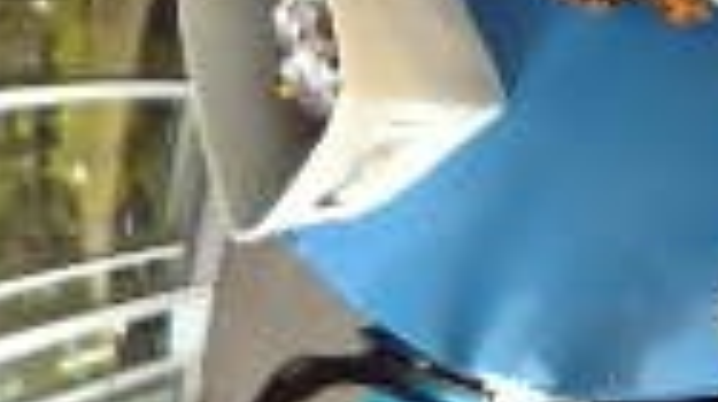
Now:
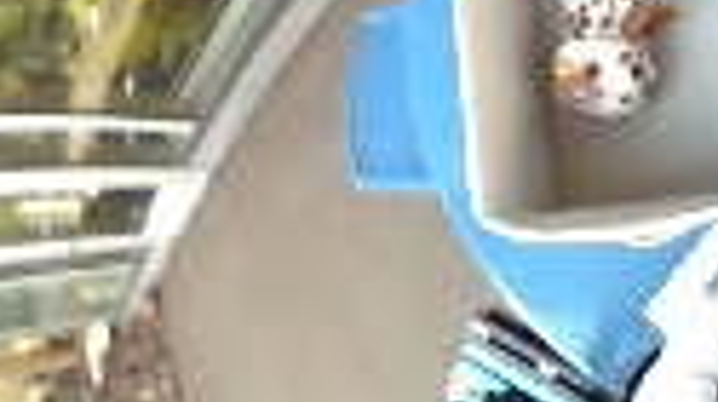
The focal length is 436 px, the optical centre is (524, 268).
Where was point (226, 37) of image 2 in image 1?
[185, 160]
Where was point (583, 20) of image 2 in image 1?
[288, 38]
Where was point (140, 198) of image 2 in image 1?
[158, 325]
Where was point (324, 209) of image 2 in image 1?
[311, 288]
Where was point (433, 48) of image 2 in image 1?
hidden
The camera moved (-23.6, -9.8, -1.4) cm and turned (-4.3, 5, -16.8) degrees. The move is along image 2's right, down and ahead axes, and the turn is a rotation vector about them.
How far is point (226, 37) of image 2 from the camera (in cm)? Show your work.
Same point in image 1: (185, 160)
Lens distortion: too large to triangulate
Depth by eye ≈ 172.1 cm
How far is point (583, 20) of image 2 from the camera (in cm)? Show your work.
Same point in image 1: (288, 38)
Lens distortion: too large to triangulate
Depth by eye ≈ 35.1 cm
